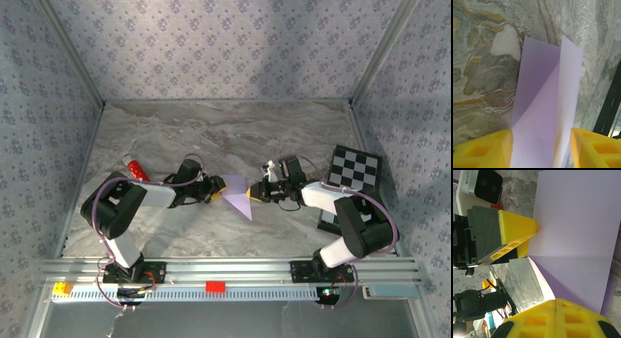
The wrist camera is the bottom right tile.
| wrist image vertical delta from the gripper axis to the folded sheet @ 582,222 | up by 43 mm |
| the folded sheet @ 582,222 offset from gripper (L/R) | right by 26 mm |
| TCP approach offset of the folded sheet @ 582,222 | 64 mm |
